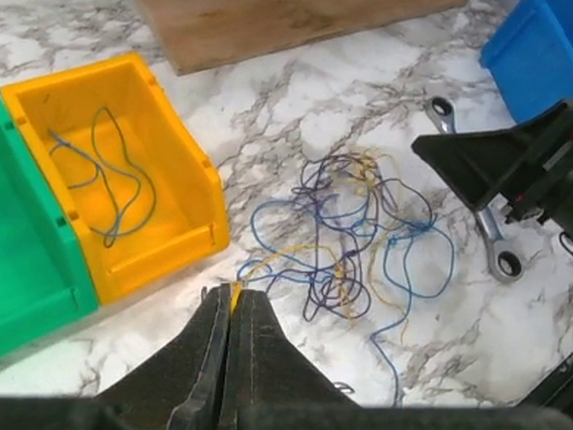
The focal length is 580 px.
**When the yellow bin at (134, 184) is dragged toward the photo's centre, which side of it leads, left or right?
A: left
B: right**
B

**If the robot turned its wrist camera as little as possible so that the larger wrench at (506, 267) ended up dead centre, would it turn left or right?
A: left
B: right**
B

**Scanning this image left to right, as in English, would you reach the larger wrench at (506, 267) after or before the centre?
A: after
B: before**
A

